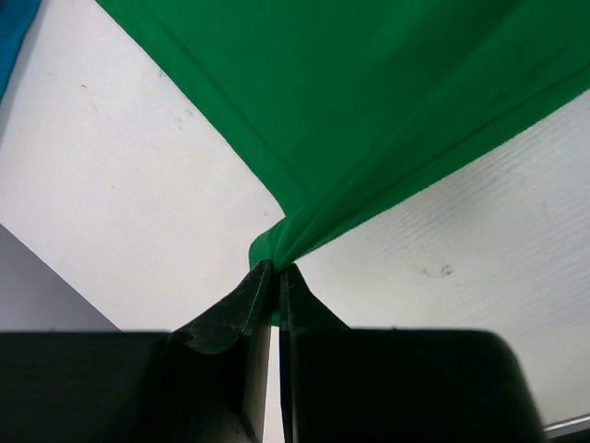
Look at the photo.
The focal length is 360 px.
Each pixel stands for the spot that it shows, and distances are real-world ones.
Q: Straight-line distance, pixel (535, 320) to pixel (165, 65)? Answer in a sentence.
A: It comes to 27.1 centimeters.
Q: which of pixel (171, 255) and pixel (165, 65) does the camera see from farther away
Tell me briefly.
A: Farther: pixel (171, 255)
Q: Let me check the distance from the green cloth near (369, 111) to pixel (171, 255). Answer in a sentence.
A: It's about 19.0 centimeters.
Q: how far apart pixel (546, 38) and pixel (328, 71)
Tell me briefly.
A: Close to 9.7 centimeters.
